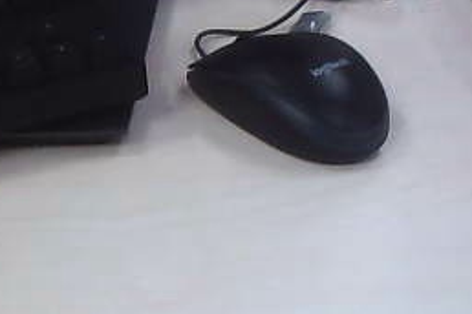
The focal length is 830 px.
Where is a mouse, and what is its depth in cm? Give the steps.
Position in the image: (291, 95)
Endpoints: (221, 50), (386, 132)
Size in pixels = √((386 - 221)² + (132 - 50)²) = 184 px
Physical size ≈ 8.8 cm
Depth = focal length · physical size / size in pixels = 830 · 8.8 / 184 = 39.7 cm
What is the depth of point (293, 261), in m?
0.318
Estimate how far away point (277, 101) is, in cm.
36.4
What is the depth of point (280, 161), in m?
0.371
